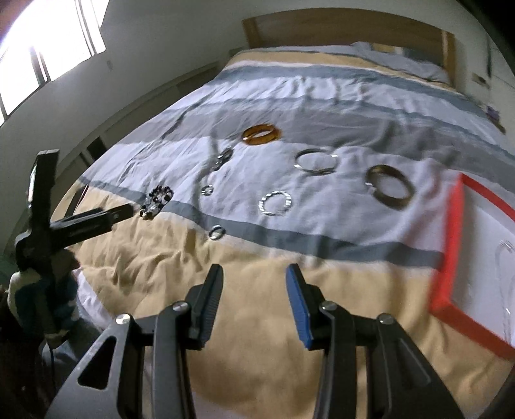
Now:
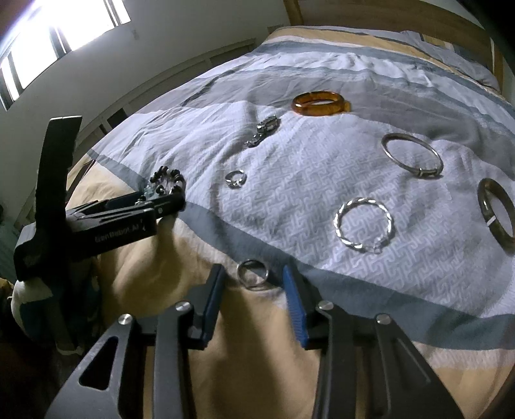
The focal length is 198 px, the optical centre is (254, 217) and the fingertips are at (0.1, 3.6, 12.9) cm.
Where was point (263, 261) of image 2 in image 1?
[223, 227]
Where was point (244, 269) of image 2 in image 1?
[213, 232]
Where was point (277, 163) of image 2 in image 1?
[230, 179]
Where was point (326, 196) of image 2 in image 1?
[256, 193]
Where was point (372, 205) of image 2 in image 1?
[281, 194]
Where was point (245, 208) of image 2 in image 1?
[213, 204]
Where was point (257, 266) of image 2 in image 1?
[218, 228]
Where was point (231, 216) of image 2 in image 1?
[206, 210]
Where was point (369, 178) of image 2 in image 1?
[280, 180]
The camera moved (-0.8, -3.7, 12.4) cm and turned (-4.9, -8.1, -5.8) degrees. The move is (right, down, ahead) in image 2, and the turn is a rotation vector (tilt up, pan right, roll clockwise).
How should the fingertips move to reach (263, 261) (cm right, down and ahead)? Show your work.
Same point in image 1: (223, 227)
Lens distortion: small
Corrected for the turn = (223, 227) rotated by (4.9, 8.1, 5.8) degrees = (251, 208)
Parallax in y = 208 - 261 = -53 px
Pixels from centre = 208 - 217 = -9 px
Depth = (focal length * move down - pixels from centre * move ahead) / parallax = (198 * (-3.7) - (-9) * 12.4) / (-53) = (-732.6 - (-111.6)) / (-53) = -621 / (-53) = 11.7 cm
Right of the camera = (x - centre x) * depth / focal length = (263 - 254) * 11.7 / 198 = 0.5 cm
Down from the camera = (y - centre y) * depth / focal length = (261 - 217) * 11.7 / 198 = 2.6 cm
From the fingertips = (right, down, depth) - fingertips = (0.5, 2.6, 11.7) - (0.1, 3.6, 12.9) = (0.4, -1.0, -1.2) cm
Between the fingers? maybe
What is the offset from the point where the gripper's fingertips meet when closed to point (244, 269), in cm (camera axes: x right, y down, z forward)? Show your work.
Same point in image 1: (213, 232)
Lens distortion: small
Corrected for the turn = (213, 232) rotated by (4.9, 8.1, 5.8) degrees = (241, 212)
Parallax in y = 212 - 269 = -57 px
Pixels from centre = 212 - 217 = -5 px
Depth = (focal length * move down - pixels from centre * move ahead) / parallax = (198 * (-3.7) - (-5) * 12.4) / (-57) = (-732.6 - (-62)) / (-57) = -670.6 / (-57) = 11.8 cm
Right of the camera = (x - centre x) * depth / focal length = (244 - 254) * 11.8 / 198 = -0.6 cm
Down from the camera = (y - centre y) * depth / focal length = (269 - 217) * 11.8 / 198 = 3.1 cm
From the fingertips = (right, down, depth) - fingertips = (-0.6, 3.1, 11.8) - (0.1, 3.6, 12.9) = (-0.7, -0.5, -1.1) cm
Between the fingers? yes
